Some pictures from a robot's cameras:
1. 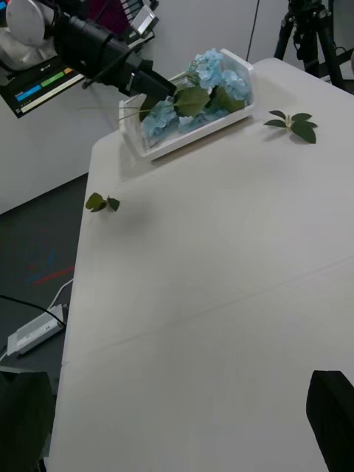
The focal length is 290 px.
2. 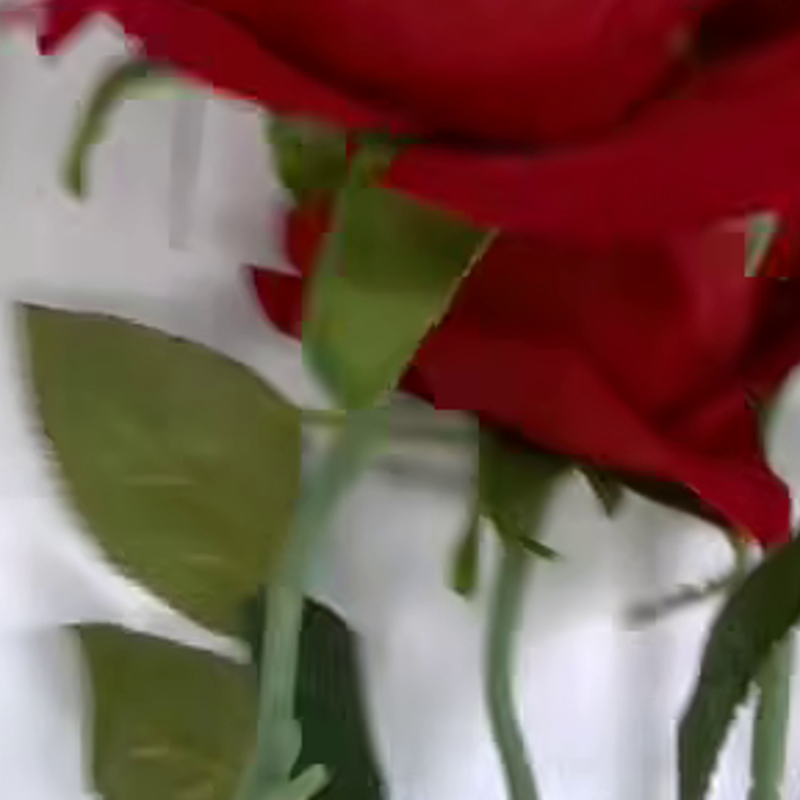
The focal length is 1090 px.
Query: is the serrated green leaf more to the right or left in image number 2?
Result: left
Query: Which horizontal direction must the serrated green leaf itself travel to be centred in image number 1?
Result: left
